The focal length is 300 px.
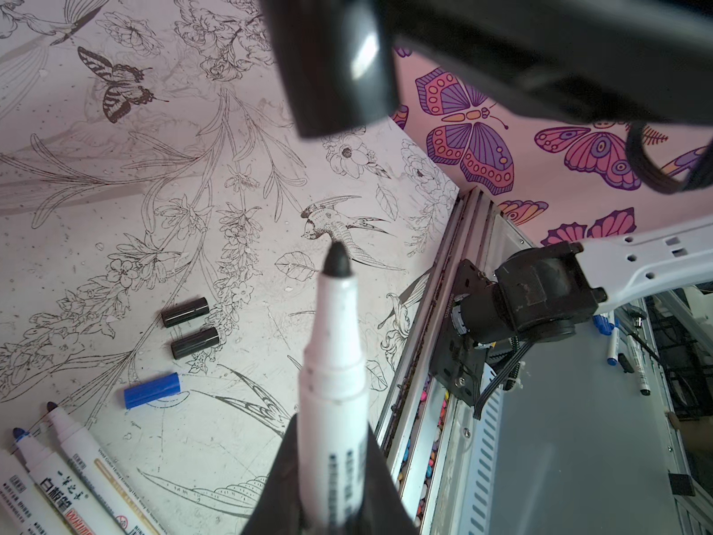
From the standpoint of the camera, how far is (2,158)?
8.07 inches

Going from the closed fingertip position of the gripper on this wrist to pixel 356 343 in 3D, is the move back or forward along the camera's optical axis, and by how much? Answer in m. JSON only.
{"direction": "back", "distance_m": 0.038}

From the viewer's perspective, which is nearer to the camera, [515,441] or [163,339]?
[163,339]

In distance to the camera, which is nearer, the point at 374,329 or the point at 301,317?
the point at 301,317

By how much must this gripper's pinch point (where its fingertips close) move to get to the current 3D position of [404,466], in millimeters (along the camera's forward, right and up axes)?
(213, 55, -134)

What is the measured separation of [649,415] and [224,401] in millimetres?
774

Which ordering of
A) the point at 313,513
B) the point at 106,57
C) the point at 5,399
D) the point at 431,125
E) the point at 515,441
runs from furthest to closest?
1. the point at 431,125
2. the point at 515,441
3. the point at 106,57
4. the point at 5,399
5. the point at 313,513

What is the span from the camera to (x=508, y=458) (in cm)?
38.4

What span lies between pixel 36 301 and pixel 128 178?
11.9 cm

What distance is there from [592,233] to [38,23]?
33.33 inches

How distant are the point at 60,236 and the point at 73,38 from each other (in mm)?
216

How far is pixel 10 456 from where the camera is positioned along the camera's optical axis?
154 millimetres

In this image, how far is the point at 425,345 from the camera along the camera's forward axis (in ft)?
1.243

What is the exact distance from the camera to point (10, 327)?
17.6 centimetres

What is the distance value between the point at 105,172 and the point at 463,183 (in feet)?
1.942

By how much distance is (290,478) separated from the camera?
71 mm

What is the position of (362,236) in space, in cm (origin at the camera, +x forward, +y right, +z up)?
(39.5, 0.5, 3.9)

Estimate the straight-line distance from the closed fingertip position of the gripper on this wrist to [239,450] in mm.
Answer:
175

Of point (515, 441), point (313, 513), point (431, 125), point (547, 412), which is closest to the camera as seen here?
point (313, 513)

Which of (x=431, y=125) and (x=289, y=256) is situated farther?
(x=431, y=125)

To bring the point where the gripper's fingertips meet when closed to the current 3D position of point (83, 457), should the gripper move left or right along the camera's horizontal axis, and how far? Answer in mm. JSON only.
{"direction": "left", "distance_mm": 155}

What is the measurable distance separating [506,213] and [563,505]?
0.450 meters

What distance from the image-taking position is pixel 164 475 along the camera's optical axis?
0.196 m

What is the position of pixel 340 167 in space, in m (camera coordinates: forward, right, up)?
(0.425, -0.025, 0.133)

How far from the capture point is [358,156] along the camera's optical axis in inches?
18.05

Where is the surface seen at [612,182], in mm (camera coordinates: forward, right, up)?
(549, 427, 135)

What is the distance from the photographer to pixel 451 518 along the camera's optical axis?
30.8 cm
